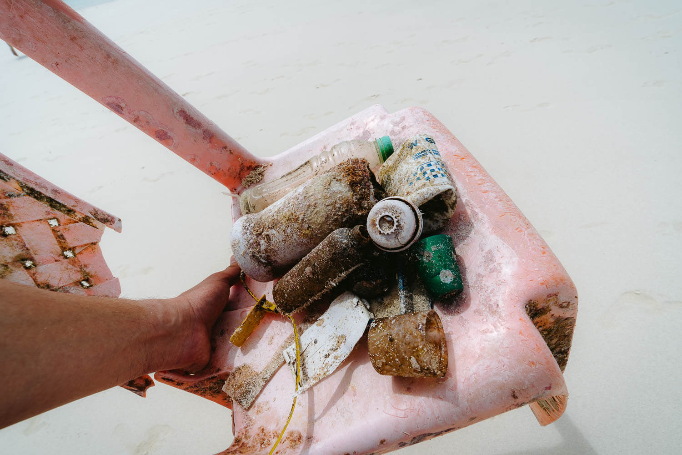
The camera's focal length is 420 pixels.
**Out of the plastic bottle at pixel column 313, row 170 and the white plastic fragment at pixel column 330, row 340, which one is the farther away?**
The plastic bottle.

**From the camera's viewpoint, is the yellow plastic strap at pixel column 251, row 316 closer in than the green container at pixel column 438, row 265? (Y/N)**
N.

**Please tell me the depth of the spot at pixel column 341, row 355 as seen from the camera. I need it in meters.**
~0.408m.

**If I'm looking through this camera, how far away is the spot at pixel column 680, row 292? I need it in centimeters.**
~55.7cm.

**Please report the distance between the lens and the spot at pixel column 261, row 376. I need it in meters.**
~0.459m.

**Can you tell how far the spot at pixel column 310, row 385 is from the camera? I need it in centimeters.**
~41.5cm.

